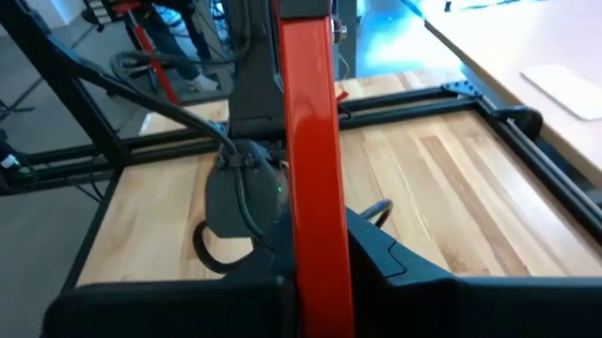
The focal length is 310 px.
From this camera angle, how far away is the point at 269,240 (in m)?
0.077

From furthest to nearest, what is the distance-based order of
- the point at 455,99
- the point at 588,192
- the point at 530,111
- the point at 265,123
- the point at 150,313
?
the point at 455,99
the point at 530,111
the point at 588,192
the point at 265,123
the point at 150,313

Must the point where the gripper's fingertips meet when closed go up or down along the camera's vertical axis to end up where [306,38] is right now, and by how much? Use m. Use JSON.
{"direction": "up", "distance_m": 0.044}

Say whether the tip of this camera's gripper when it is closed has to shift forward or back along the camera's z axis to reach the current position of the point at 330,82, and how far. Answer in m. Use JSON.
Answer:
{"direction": "back", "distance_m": 0.049}

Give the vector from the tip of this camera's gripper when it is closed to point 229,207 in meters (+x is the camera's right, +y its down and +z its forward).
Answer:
(-0.064, 0.010, 0.122)

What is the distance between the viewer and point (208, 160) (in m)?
0.545

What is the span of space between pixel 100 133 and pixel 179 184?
0.201m

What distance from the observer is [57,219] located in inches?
19.71

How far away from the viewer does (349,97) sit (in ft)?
2.045

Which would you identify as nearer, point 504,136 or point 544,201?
point 544,201

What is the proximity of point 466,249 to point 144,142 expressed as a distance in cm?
57.2

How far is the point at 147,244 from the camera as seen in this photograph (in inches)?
17.42

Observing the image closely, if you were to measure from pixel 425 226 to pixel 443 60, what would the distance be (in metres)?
0.446

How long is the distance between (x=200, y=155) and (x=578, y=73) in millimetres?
728

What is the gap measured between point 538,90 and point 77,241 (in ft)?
2.720

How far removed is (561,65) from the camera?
0.600 m

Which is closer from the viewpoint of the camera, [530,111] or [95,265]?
[95,265]

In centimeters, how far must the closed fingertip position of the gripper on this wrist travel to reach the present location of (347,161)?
40.3

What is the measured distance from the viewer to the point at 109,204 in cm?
50.4

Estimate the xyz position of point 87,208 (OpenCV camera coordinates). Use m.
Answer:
(-0.356, 0.067, 0.504)

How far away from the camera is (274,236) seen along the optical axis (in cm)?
8.0

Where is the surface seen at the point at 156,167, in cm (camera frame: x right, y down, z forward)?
(-25.9, -0.2, 54.8)

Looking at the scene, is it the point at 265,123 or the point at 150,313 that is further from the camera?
the point at 265,123

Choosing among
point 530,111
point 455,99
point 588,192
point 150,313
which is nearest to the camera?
point 150,313

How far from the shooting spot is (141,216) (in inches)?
18.81

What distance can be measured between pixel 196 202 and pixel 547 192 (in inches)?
20.36

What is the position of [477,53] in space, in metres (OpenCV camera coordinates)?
(0.384, -0.250, 0.658)
